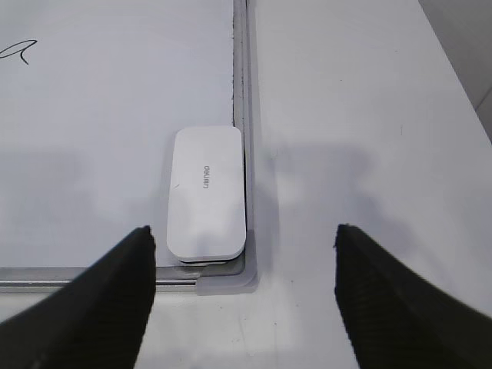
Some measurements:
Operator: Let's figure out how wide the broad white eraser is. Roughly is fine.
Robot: 6 cm
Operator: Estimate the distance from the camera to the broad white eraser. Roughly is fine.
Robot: 30 cm
